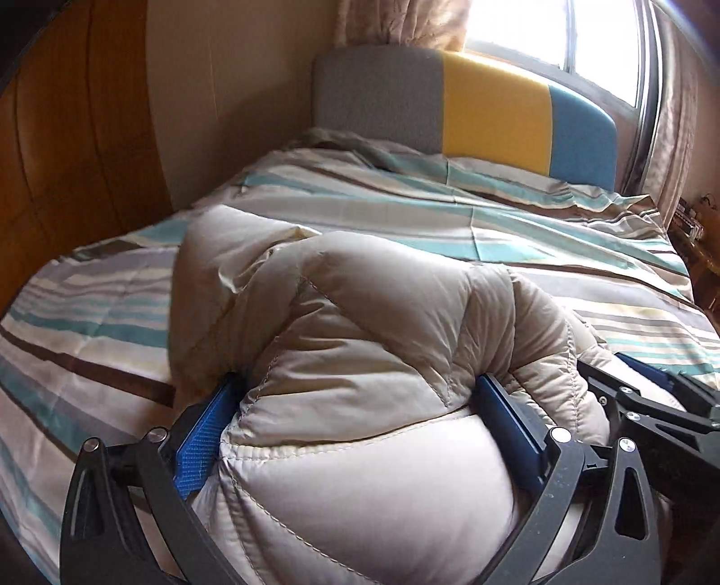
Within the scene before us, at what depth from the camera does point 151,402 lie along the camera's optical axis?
130 millimetres

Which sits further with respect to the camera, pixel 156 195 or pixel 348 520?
pixel 156 195

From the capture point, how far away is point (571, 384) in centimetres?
9.2

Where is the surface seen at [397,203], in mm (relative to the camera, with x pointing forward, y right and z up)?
(402, 55, 146)

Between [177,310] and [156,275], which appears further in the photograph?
[156,275]

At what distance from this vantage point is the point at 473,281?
4.14 inches

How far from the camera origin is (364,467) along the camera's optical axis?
0.070m

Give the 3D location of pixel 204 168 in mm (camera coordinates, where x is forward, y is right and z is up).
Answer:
(1078, -751, 631)

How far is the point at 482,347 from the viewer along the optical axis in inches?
4.05

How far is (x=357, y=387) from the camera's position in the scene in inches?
3.29

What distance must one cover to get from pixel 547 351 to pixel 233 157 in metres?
1.322

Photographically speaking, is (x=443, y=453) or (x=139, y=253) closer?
(x=443, y=453)

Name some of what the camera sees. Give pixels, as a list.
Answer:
- striped duvet (112, 324)

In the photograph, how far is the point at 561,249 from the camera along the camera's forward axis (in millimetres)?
371

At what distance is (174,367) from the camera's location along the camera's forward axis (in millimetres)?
117

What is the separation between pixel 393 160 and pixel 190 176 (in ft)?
3.569

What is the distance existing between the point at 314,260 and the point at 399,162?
639mm

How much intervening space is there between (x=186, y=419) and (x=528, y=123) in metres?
0.963
